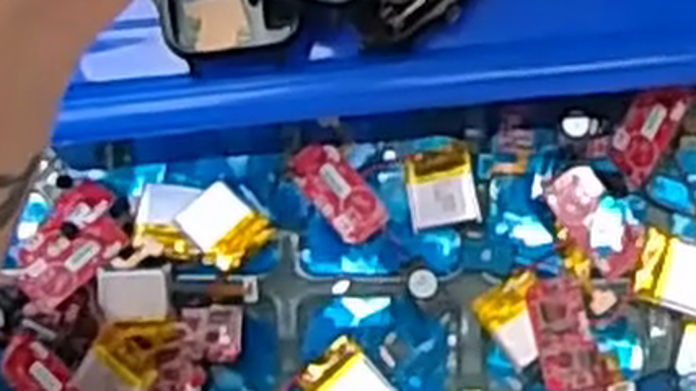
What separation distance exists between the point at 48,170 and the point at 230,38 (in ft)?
0.21

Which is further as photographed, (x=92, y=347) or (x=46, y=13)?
(x=92, y=347)

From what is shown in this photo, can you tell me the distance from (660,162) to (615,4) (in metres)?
0.04

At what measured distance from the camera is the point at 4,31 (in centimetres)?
18.1

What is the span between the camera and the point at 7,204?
23.0 cm

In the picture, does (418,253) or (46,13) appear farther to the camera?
(418,253)

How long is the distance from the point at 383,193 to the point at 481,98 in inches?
1.43

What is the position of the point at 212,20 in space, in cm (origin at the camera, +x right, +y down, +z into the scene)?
(-3.5, -4.6, 34.3)

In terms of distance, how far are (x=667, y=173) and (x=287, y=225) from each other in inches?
4.01

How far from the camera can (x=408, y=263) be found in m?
0.34

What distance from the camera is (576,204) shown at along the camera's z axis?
1.092 feet

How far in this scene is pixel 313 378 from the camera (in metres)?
0.34

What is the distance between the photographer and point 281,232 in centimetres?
34.8

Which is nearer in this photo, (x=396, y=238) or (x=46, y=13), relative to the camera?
(x=46, y=13)

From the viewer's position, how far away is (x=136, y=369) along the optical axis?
1.109 ft

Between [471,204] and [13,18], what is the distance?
18.0 cm

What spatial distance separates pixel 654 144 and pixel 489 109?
44 mm

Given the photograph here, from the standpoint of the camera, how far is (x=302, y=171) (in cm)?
34.9

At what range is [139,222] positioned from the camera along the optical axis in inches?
13.81

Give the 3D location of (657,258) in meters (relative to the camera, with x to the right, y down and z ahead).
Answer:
(0.079, 0.016, 0.329)

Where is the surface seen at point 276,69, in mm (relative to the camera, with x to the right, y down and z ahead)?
(-19, -33, 343)
